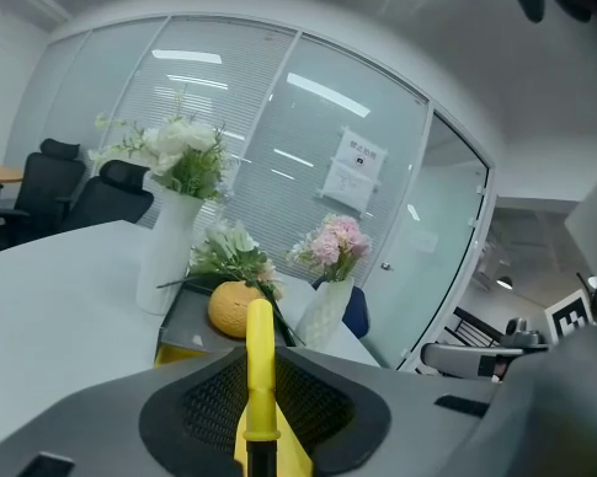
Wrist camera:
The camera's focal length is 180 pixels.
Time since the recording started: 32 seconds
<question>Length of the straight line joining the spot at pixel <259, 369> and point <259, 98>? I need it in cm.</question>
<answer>136.2 cm</answer>
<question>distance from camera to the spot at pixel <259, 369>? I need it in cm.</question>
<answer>9.5 cm</answer>
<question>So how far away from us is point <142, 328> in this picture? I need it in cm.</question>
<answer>21.5 cm</answer>
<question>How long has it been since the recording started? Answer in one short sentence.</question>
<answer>It has been 32 seconds since the recording started.</answer>
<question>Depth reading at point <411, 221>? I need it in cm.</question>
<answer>184.7 cm</answer>
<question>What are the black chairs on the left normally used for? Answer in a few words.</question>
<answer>Sitting on</answer>
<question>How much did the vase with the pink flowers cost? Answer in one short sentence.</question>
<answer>I can't tell its price from the photo.</answer>
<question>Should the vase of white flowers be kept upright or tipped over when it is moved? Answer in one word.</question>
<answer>Upright</answer>
